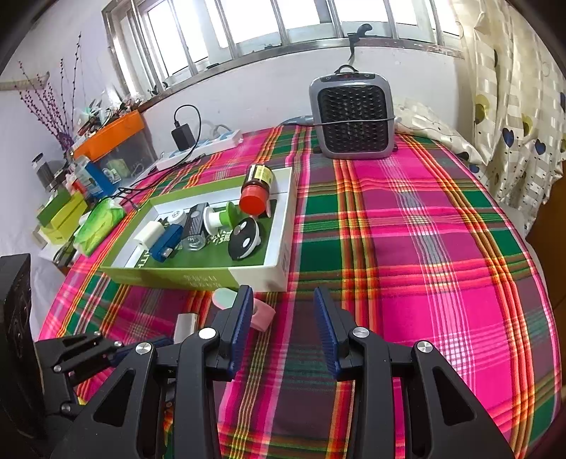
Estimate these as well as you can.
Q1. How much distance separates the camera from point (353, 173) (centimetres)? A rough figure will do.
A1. 28 cm

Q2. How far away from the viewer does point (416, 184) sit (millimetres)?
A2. 230 mm

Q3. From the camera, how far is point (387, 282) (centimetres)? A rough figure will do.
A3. 15 cm

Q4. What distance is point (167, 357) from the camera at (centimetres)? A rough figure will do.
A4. 7 cm

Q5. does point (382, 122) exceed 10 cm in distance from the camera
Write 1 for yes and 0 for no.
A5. 1

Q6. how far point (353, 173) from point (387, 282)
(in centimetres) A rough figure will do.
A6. 17 cm

